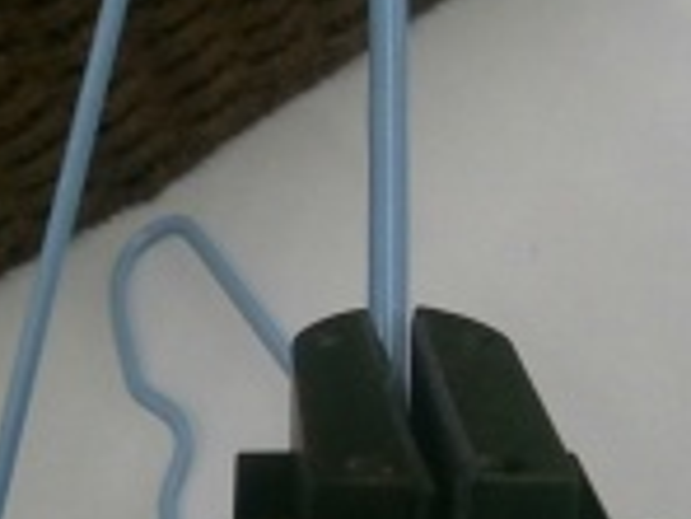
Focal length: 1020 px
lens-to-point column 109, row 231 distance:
0.312 meters
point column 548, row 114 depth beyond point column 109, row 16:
0.062 meters
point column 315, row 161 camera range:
0.317 meters
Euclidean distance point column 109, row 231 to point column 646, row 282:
0.158 meters
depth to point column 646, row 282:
0.282 meters
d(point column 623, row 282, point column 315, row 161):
0.099 meters
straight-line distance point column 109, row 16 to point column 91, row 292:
0.086 meters
